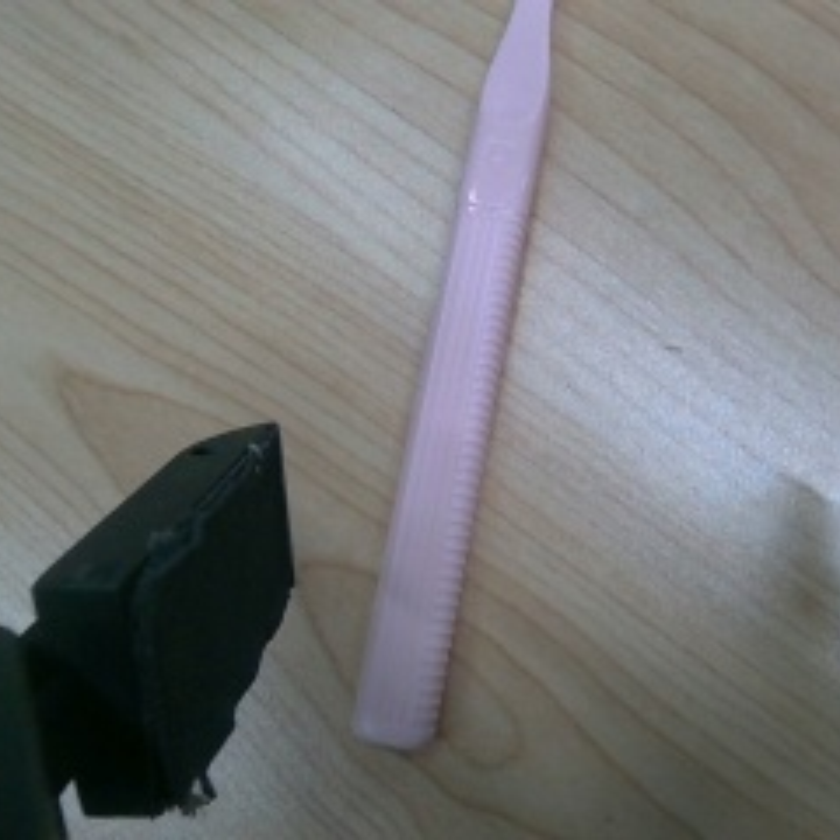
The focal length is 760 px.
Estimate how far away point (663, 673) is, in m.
0.12
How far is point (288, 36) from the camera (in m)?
0.15
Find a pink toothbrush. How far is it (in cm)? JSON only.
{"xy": [414, 607], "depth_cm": 11.7}
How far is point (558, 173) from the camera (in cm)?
13.7
